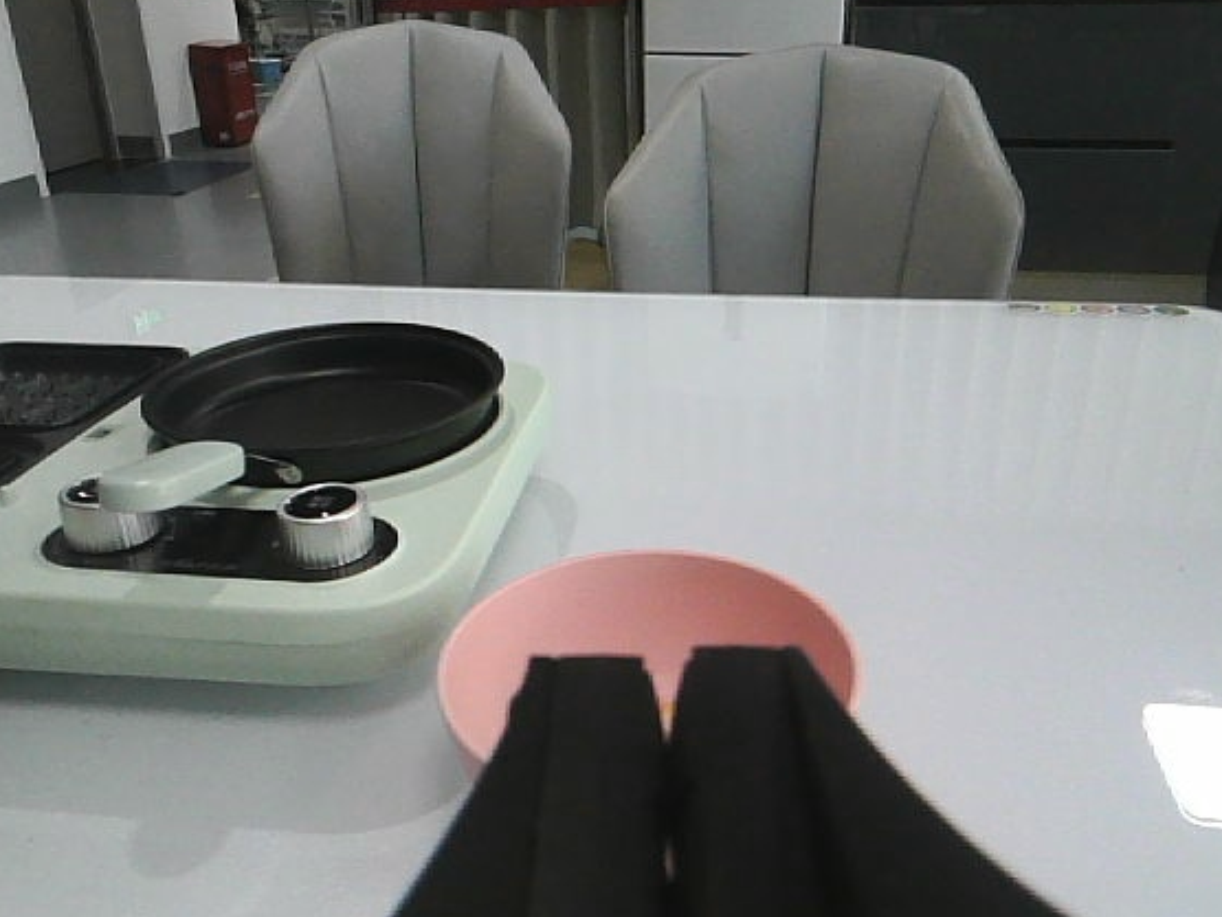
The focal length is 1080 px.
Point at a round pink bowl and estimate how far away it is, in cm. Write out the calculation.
Location: (651, 605)
Endpoints: (438, 677), (830, 613)
Apparent size = √((830 − 438)² + (677 − 613)²) = 397 px
Physical size ≈ 13.0 cm
Distance from the camera = focal length × physical size ÷ apparent size = 1080 × 13.0 ÷ 397 = 35.4 cm
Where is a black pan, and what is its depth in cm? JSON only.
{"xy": [324, 403], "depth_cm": 54.5}
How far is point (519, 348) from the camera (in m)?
0.79
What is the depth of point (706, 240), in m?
1.33
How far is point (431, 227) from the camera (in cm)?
181.6
